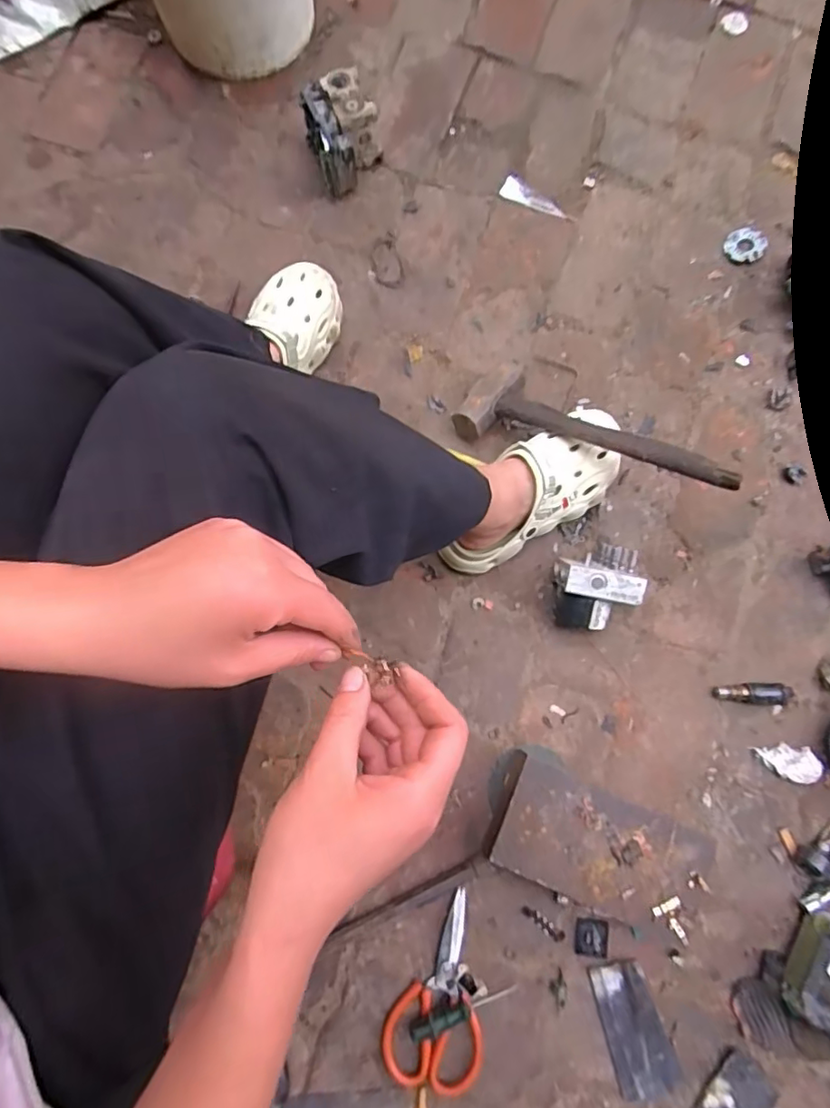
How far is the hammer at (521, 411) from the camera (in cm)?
67.8
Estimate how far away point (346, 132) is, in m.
0.761
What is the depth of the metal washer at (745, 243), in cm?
78.6
